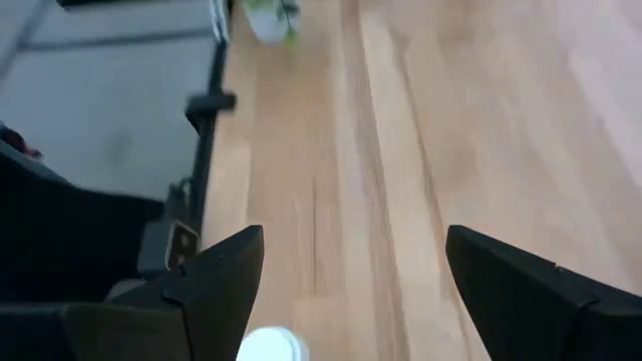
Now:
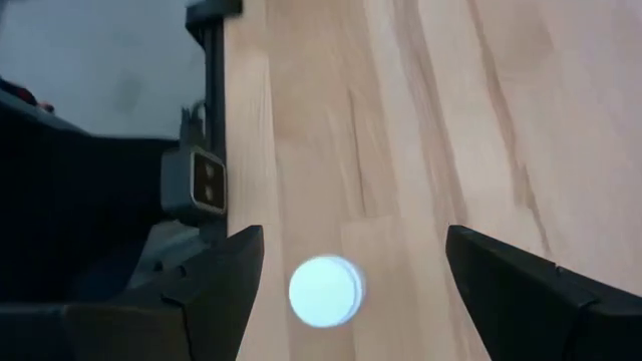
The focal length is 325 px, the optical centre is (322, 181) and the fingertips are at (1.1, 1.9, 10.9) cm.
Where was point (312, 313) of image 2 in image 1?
out of view
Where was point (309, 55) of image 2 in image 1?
[285, 150]
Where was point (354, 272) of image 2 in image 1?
[298, 345]
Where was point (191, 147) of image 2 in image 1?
[173, 220]
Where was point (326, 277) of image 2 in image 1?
[273, 346]
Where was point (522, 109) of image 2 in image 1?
[450, 215]
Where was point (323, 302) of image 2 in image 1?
out of view
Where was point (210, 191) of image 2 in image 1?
[182, 259]
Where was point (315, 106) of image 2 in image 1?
[284, 193]
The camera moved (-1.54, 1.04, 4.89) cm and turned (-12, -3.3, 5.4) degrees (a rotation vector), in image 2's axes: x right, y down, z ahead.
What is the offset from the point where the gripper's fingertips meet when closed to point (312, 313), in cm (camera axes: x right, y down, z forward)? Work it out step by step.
Same point in image 1: out of view, so can't triangulate
Depth by eye ≈ 16.7 cm
Right of the camera = (x - centre x) · depth / focal length = (312 - 322) · 16.7 / 325 = -0.5 cm
Down from the camera = (y - centre y) · depth / focal length = (313 - 181) · 16.7 / 325 = 6.8 cm
Offset = (right, down, depth) - fingertips = (-0.5, 6.8, 16.7) - (1.1, 1.9, 10.9) = (-1.6, 4.9, 5.8) cm
Between the fingers? no
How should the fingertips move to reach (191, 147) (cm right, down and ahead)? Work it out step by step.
Same point in image 1: (173, 220)
Lens distortion: small, but the point shifts too little to triangulate reliably
Depth by eye ≈ 22.9 cm
Right of the camera = (x - centre x) · depth / focal length = (191 - 322) · 22.9 / 325 = -9.2 cm
Down from the camera = (y - centre y) · depth / focal length = (147 - 181) · 22.9 / 325 = -2.4 cm
Offset = (right, down, depth) - fingertips = (-9.2, -2.4, 22.9) - (1.1, 1.9, 10.9) = (-10.3, -4.3, 12.0) cm
Between the fingers? no
